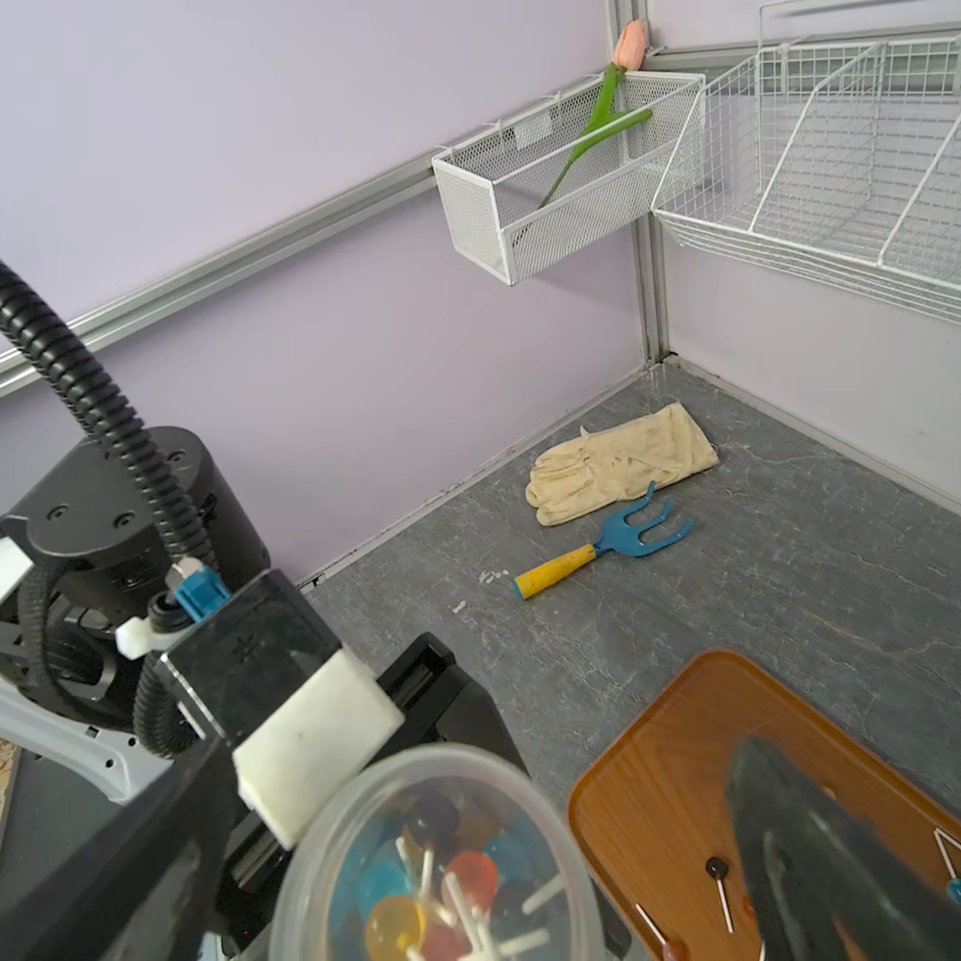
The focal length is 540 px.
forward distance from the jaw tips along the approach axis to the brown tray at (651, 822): 21 cm.
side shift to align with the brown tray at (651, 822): Right 14 cm.
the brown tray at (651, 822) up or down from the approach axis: Down.
